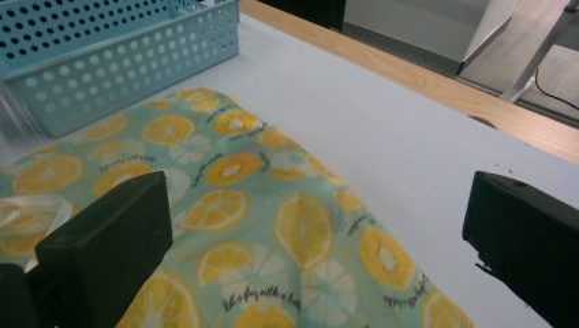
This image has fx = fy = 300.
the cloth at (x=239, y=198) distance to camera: 22.7 centimeters
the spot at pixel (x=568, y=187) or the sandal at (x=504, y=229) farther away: can't see any sandal
